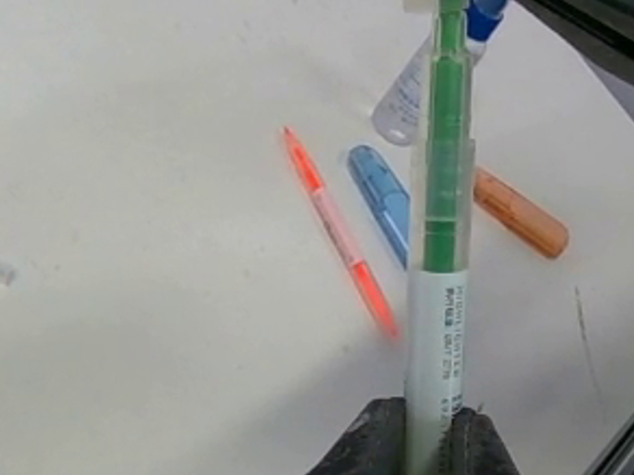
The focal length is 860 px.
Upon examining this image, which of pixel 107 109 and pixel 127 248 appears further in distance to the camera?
pixel 107 109

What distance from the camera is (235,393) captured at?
0.39m

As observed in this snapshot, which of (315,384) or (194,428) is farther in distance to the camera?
(315,384)

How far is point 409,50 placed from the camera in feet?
1.98

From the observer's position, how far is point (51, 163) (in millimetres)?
422

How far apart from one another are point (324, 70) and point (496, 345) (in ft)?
0.67

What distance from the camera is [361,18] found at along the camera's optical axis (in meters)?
0.60

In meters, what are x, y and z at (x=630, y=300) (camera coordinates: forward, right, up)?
(0.569, 0.217, -0.043)

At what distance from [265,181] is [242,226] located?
36mm

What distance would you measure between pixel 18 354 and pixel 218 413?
8.4 cm

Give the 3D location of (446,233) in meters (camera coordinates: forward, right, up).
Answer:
(0.134, 0.020, 0.001)

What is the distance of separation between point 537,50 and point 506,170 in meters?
0.16

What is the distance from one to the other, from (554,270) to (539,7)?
0.42 metres

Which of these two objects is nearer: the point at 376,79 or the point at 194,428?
the point at 194,428

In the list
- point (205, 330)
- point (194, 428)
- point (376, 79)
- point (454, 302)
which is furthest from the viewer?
point (376, 79)

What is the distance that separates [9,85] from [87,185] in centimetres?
6.1

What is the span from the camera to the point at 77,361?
371mm

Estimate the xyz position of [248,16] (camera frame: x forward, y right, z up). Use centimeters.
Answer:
(54.6, -3.9, 13.2)

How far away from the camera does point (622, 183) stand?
0.64 m

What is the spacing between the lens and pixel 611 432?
0.49m

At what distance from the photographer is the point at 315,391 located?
413mm

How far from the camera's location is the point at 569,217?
23.06 inches

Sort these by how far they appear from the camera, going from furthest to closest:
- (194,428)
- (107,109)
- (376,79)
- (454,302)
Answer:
(376,79) → (107,109) → (194,428) → (454,302)
